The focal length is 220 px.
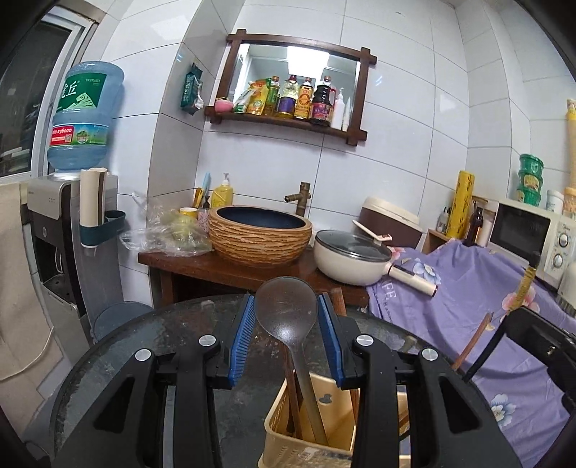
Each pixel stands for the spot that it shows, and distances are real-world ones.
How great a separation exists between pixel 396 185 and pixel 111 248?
133.3cm

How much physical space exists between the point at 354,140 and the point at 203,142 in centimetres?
73.2

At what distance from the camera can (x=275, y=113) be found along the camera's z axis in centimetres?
86.6

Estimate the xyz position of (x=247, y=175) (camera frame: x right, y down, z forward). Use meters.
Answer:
(-0.193, -0.321, 1.017)

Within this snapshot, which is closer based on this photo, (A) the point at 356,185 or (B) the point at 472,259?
(B) the point at 472,259

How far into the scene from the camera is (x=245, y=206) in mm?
953

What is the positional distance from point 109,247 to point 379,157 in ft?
4.177

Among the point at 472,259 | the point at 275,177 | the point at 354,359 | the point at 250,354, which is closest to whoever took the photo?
the point at 354,359

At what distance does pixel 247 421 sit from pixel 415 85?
148.6 centimetres

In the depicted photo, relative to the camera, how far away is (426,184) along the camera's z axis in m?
1.003

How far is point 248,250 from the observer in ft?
2.201

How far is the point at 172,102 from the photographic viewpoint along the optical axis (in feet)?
1.994

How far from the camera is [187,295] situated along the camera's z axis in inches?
31.14

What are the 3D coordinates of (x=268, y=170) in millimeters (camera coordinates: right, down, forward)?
(-93, -343, 1011)

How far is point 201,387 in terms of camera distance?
0.174ft

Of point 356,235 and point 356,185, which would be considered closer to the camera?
point 356,235

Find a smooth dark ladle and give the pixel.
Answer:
(288, 310)

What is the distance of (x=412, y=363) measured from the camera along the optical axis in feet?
0.215
